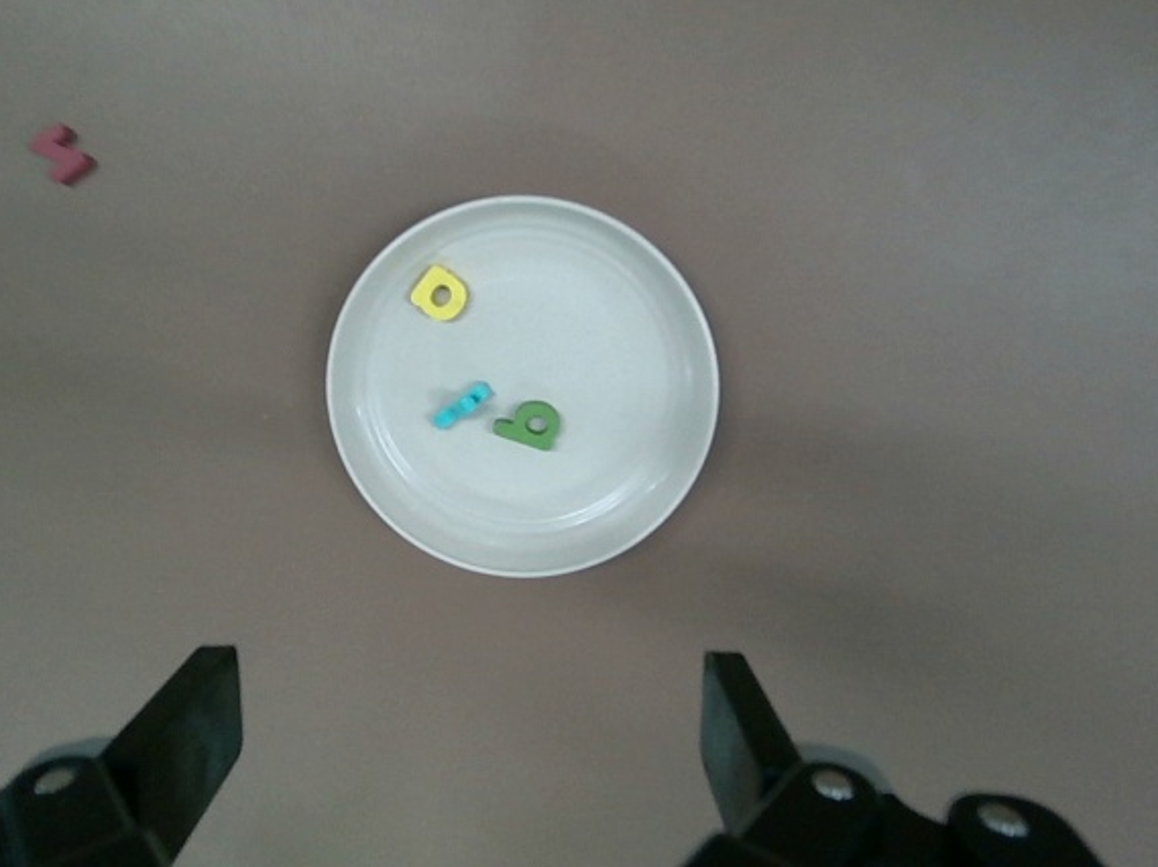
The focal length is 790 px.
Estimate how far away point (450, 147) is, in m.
0.398
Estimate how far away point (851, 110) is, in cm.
38.3
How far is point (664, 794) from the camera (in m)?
0.475
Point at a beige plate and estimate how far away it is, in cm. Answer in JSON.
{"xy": [589, 318], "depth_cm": 40.8}
